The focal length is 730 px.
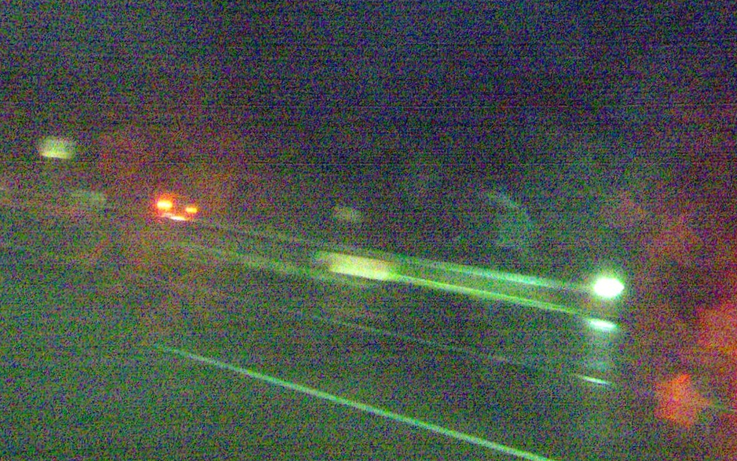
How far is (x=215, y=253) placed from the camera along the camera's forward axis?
60.5 ft

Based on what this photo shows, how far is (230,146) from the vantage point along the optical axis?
54.8 metres

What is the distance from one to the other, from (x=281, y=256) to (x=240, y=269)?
115 cm

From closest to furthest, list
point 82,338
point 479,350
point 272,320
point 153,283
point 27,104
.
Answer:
point 82,338, point 479,350, point 272,320, point 153,283, point 27,104

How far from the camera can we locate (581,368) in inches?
357

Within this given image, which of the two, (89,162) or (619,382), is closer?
(619,382)

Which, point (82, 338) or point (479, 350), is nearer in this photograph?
point (82, 338)

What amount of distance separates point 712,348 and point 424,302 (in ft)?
18.7

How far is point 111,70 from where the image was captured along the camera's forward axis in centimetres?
2817

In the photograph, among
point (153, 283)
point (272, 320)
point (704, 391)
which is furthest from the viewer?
point (153, 283)

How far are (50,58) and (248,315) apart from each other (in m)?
20.8

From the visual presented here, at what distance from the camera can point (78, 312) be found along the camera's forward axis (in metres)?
9.00

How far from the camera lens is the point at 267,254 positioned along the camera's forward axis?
16875mm

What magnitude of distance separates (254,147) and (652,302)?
40445mm

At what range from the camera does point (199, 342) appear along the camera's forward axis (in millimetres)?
8123

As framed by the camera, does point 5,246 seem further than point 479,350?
Yes

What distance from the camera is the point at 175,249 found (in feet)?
60.6

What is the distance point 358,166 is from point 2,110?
54.0 ft

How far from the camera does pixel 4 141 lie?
27.2 m

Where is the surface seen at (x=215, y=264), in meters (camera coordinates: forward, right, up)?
(17.70, -3.62, -0.78)

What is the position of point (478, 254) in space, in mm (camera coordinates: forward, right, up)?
(42015, 6390, -1333)

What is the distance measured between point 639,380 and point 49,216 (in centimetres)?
2454

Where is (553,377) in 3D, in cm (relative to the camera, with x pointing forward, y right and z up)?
(877, 226, -172)
